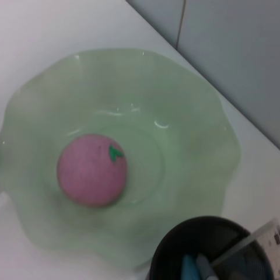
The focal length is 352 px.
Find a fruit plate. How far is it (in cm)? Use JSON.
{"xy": [212, 135], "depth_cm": 35.4}
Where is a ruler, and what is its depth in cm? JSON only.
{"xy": [258, 241], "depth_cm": 22.7}
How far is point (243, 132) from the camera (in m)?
0.401
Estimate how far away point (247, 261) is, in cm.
24.1
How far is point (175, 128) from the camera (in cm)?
38.1
